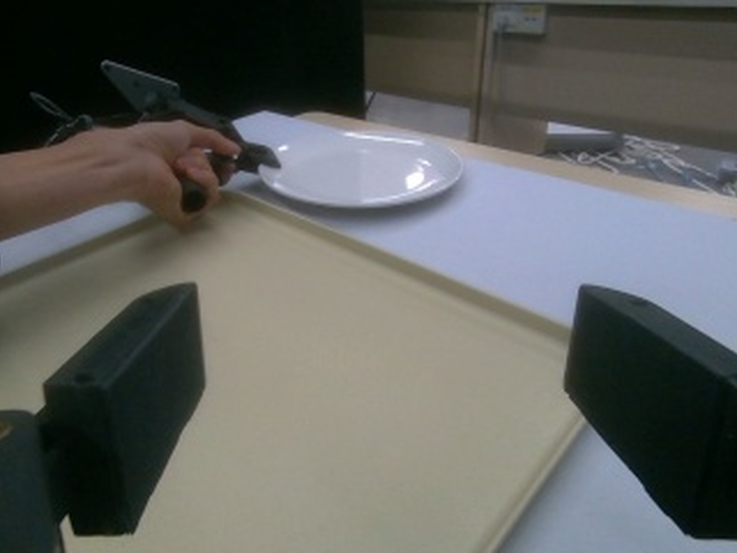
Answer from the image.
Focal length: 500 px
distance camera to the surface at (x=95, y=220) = 45 cm
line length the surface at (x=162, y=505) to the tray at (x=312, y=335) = 13 cm
